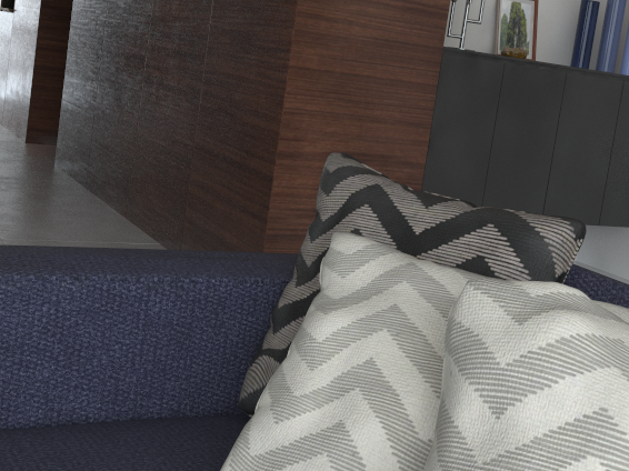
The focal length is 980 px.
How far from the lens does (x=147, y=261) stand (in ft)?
4.67

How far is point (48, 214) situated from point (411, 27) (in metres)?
1.86

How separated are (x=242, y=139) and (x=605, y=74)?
1406 millimetres

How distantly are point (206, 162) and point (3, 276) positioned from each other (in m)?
2.26

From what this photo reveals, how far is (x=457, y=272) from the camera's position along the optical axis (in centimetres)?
119

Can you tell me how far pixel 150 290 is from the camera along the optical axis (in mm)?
1376

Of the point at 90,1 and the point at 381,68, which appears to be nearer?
the point at 381,68

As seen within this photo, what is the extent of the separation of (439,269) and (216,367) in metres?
0.41

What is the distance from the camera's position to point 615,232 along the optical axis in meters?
4.08

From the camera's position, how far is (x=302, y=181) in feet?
10.1

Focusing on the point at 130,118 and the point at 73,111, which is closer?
the point at 130,118

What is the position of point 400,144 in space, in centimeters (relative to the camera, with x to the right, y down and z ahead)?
(28, -30, 321)

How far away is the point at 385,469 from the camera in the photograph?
3.35 feet

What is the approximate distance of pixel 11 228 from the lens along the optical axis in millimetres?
3815

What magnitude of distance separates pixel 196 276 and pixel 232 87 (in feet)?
6.58

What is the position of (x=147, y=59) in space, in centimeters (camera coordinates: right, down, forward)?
(-72, -75, 416)

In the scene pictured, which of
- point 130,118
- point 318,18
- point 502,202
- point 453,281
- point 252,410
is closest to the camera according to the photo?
point 453,281

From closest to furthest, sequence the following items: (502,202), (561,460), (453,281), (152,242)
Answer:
(561,460)
(453,281)
(502,202)
(152,242)

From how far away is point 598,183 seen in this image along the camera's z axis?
370 centimetres

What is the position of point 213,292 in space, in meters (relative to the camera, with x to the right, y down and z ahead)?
(-0.14, 0.08, 1.42)

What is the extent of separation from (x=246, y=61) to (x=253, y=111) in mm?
194

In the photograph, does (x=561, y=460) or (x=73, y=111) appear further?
(x=73, y=111)

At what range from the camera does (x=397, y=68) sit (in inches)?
123
